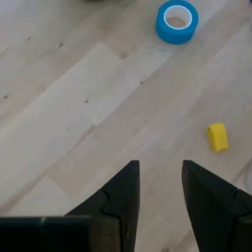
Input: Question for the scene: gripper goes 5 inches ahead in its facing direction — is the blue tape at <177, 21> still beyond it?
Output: yep
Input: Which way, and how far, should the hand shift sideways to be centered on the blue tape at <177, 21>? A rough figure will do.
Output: It's 5 centimetres right.
